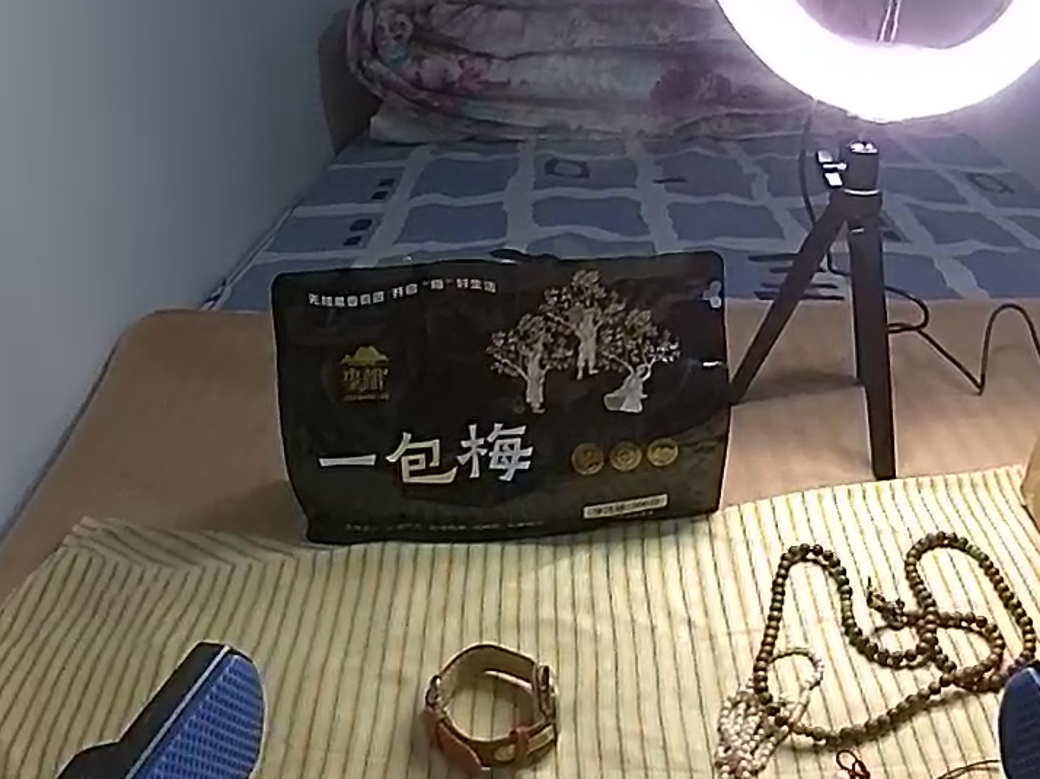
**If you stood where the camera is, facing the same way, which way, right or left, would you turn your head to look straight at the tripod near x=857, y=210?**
right

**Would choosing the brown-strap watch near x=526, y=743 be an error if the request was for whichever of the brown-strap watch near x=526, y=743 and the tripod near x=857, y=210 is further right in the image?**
yes

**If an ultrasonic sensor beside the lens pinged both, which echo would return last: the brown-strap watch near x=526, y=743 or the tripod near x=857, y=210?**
the tripod

